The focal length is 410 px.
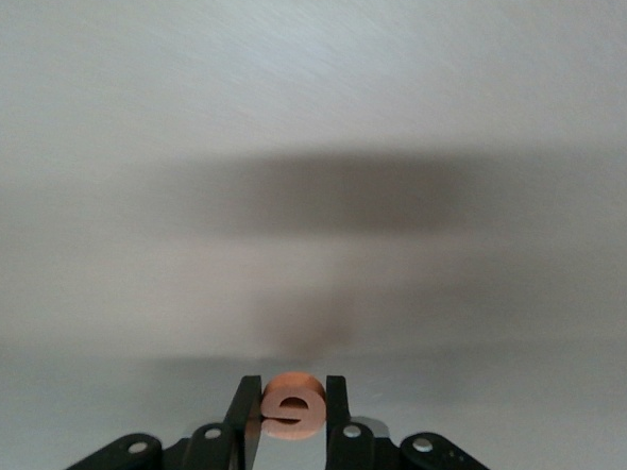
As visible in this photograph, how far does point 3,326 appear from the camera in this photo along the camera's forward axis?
0.176 metres

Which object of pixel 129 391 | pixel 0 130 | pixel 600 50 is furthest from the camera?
pixel 129 391

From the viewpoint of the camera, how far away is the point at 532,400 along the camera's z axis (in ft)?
0.551

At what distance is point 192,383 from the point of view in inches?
6.98

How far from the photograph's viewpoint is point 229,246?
158 millimetres

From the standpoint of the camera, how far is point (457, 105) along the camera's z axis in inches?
5.41

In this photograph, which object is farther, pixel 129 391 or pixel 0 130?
pixel 129 391

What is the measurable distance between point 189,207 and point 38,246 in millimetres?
65

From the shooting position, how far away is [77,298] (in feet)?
0.555

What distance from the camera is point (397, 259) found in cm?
15.4

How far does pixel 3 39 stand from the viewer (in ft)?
0.465

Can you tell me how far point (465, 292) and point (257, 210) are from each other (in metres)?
0.085

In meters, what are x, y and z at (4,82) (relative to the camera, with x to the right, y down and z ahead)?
(-0.108, -0.054, 0.146)

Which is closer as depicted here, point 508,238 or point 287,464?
point 508,238

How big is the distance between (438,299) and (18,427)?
0.201 metres

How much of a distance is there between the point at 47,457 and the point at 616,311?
260mm

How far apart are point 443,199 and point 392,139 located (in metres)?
0.028

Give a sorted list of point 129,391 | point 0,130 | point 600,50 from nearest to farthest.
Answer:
point 600,50 < point 0,130 < point 129,391

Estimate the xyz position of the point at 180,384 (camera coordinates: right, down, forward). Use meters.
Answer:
(-0.058, 0.065, 0.178)

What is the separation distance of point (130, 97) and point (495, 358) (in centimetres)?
17.0

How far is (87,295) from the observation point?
168mm

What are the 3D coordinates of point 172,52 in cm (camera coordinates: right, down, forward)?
(-4.7, -6.1, 13.9)

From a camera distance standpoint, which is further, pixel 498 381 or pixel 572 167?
pixel 498 381
